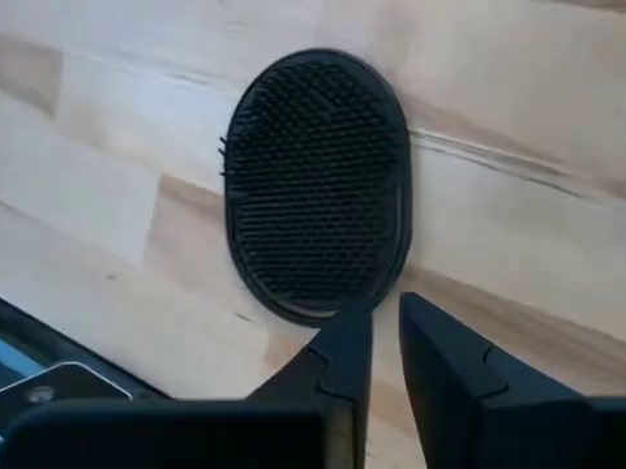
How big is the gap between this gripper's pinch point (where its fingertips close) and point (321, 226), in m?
0.055

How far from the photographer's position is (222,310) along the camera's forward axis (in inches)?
7.27

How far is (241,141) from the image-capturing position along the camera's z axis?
170 millimetres

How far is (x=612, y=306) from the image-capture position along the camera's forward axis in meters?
0.119

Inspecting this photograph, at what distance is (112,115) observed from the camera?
0.204 m

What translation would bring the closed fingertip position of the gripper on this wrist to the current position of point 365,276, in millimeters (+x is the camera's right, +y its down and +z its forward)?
(-2, -4, 41)

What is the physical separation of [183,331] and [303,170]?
3.72 inches

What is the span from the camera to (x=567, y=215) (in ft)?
0.402

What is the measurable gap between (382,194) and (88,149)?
0.151m

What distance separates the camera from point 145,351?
207mm

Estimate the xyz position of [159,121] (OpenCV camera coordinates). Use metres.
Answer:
(-0.066, -0.049, 0.191)

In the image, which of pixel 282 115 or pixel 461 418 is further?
pixel 282 115

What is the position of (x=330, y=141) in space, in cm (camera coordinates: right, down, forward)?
(0.7, -3.3, 15.1)

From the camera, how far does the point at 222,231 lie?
0.181 metres

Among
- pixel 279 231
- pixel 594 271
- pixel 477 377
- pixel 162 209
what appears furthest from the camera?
pixel 162 209

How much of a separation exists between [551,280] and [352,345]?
85mm

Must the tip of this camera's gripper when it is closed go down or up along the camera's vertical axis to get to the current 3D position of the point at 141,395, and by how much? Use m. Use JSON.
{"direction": "down", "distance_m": 0.055}

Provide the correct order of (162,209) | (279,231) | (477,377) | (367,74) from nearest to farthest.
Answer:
(477,377) → (367,74) → (279,231) → (162,209)

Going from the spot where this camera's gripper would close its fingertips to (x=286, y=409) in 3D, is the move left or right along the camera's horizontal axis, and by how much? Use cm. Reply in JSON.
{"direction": "left", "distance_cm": 2.3}

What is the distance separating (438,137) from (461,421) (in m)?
0.099

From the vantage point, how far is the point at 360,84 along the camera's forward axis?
5.69 inches

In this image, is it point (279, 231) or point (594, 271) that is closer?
point (594, 271)

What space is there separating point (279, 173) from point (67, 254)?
133mm

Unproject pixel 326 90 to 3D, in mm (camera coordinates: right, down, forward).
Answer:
(5, -51, 151)

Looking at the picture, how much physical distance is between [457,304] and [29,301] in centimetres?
22.7

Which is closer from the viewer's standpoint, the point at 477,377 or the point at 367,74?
the point at 477,377

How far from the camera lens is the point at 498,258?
0.133 meters
